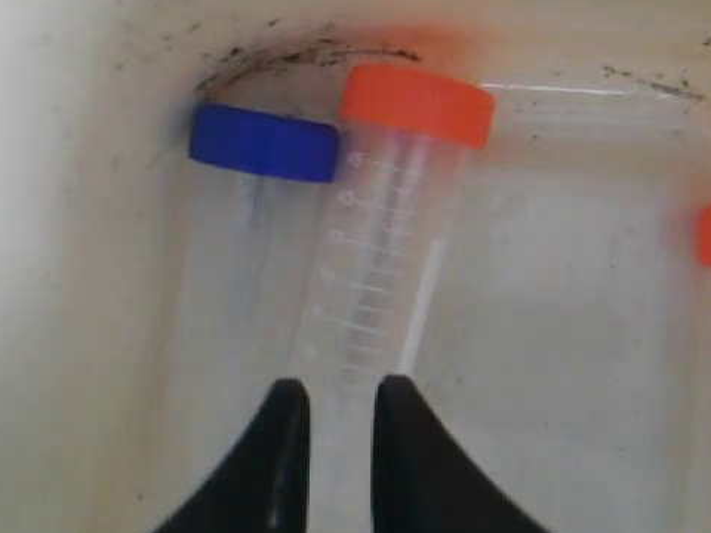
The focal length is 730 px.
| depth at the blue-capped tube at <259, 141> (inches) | 6.5 |
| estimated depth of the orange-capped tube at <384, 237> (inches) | 7.0 |
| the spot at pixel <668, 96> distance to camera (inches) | 6.8 |
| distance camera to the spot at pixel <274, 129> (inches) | 6.5 |
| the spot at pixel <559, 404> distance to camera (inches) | 7.2 |
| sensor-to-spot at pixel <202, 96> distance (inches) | 6.8 |
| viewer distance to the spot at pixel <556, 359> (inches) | 7.2 |
